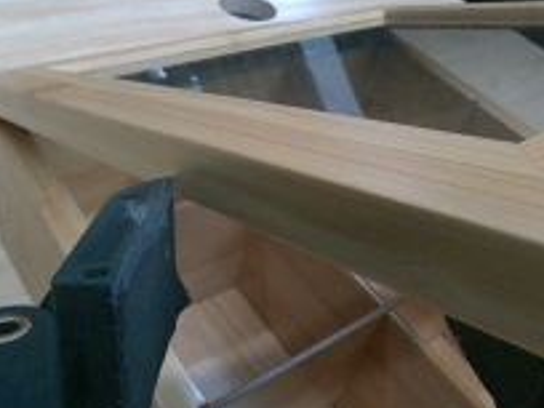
Of the spot at pixel (145, 4) and the spot at pixel (113, 142), the one nearer the lens is the spot at pixel (113, 142).
Of the spot at pixel (537, 297) and the spot at pixel (46, 262), the one nearer the lens is the spot at pixel (537, 297).
Of the spot at pixel (350, 252) and the spot at pixel (121, 68), the one nearer the lens is the spot at pixel (350, 252).
The depth of the spot at pixel (324, 30) is 32.4cm.
